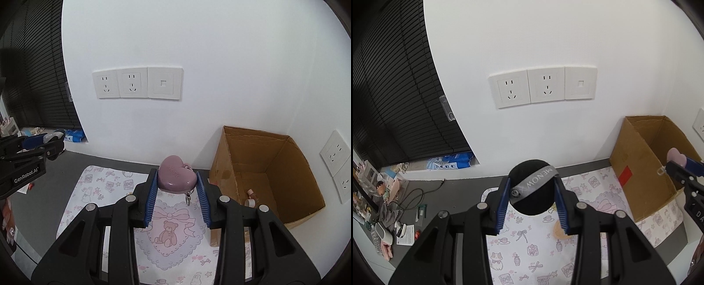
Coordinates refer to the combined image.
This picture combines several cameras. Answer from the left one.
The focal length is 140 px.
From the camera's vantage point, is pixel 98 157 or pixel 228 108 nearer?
pixel 228 108

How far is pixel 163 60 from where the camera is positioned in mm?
282

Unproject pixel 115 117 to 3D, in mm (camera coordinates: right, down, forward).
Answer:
(-192, -70, 401)

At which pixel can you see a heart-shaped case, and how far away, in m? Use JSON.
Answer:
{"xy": [176, 178], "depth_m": 0.114}

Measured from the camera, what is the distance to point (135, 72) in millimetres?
301

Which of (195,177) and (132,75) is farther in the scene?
(132,75)

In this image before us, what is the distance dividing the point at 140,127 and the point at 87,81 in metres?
0.233

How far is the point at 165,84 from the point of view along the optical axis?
1.049 feet

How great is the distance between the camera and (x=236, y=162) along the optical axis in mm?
464

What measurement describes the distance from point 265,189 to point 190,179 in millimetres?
488

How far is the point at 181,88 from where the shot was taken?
1.072ft

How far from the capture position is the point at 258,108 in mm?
332

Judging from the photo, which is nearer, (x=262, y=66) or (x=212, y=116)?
(x=262, y=66)

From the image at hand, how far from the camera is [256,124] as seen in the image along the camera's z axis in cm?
36.6

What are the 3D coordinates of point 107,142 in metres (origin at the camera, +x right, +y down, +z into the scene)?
(-0.268, 0.015, 0.485)

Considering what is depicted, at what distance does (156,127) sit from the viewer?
16.38 inches

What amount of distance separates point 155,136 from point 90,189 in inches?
13.13

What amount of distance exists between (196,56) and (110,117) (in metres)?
0.317
